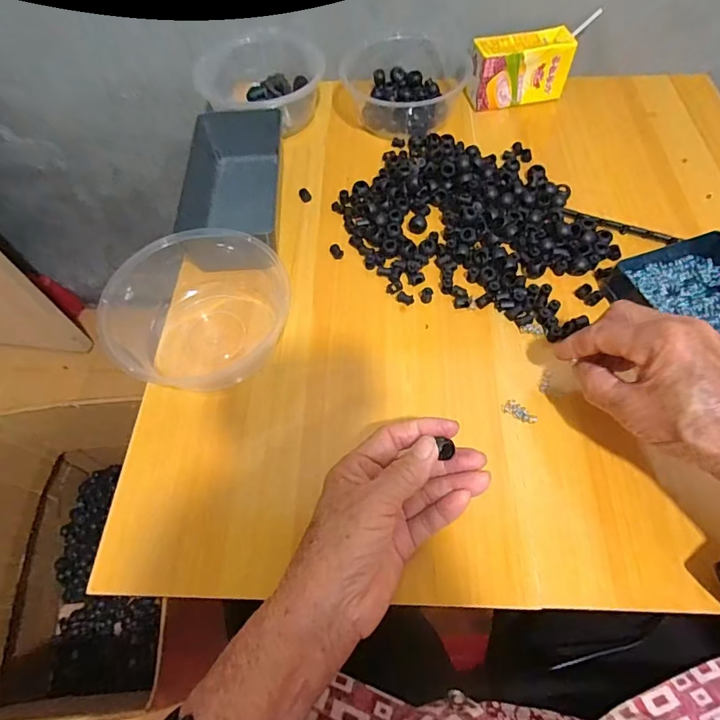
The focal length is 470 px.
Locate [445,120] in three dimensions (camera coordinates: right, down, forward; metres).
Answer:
(0.100, -0.281, 0.553)

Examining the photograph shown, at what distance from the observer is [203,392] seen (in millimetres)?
387

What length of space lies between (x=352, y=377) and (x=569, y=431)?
17.3 cm

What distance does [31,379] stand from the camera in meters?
1.003

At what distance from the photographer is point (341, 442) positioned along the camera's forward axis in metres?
0.362

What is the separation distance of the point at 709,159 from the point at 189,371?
1.883 ft

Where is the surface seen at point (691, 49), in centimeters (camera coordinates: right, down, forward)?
(39.8, -37.2, 56.5)

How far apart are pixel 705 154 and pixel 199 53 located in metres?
0.581

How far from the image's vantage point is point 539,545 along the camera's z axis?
31.7cm

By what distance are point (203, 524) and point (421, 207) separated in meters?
0.354

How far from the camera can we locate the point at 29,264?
97.7 cm

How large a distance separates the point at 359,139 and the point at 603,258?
0.296 meters

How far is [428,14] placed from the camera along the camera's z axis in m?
0.549

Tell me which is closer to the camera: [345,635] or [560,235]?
[345,635]

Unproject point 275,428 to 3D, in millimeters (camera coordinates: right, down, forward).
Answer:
(-67, 53, 369)

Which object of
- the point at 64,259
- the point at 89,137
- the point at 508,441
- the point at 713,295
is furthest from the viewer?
the point at 64,259

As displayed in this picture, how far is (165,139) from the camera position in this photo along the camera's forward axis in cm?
68.9

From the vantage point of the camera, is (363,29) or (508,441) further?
(363,29)

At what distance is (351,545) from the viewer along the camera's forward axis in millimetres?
251

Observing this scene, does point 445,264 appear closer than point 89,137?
Yes

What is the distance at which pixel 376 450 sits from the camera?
31.0cm

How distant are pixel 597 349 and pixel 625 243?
20.0 centimetres

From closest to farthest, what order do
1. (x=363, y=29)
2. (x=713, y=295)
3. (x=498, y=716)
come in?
(x=498, y=716)
(x=713, y=295)
(x=363, y=29)
